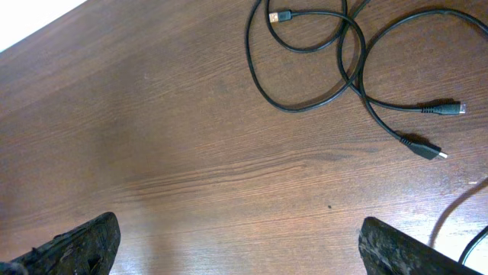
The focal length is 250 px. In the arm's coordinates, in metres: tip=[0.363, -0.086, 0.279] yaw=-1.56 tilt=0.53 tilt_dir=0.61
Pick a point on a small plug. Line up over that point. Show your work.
Small plug: at (454, 108)
Spot straight below the gripper: (303, 160)
Gap right in the picture ≈ 0.185 m
Gap up in the picture ≈ 0.073 m
Picture right, in the arm's axes = (cos(yaw), sin(yaw)) = (cos(-1.56), sin(-1.56)) = (0.011, -1.000)
Picture up, in the arm's axes = (-sin(yaw), cos(yaw)) = (1.000, 0.011)
Move = gap right × picture right + gap up × picture up = 0.185 × (0.011, -1.000) + 0.073 × (1.000, 0.011) = (0.075, -0.184) m
New position = tip + move = (0.363, -0.086) + (0.075, -0.184) = (0.438, -0.270) m
Length of the move = √(0.075² + (-0.184)²) = 0.199 m
Lined up to begin with (within 0.02 m)? 0.199 ≥ 0.02, so no
